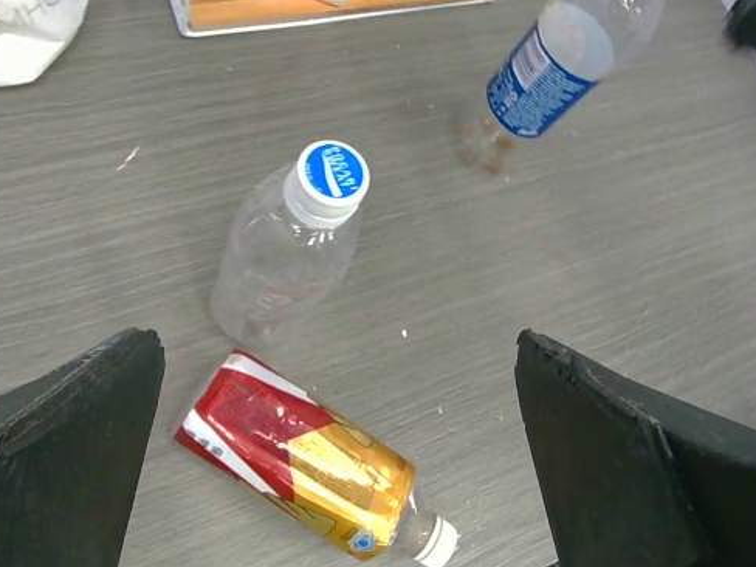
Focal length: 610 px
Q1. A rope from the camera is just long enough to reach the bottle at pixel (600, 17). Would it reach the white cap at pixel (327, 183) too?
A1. yes

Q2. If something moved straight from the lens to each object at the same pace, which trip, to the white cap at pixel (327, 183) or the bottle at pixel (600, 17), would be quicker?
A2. the white cap

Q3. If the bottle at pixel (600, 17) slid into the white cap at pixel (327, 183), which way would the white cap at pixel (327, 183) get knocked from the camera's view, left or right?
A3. left

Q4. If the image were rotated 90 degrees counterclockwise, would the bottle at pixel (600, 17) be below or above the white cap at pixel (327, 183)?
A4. above

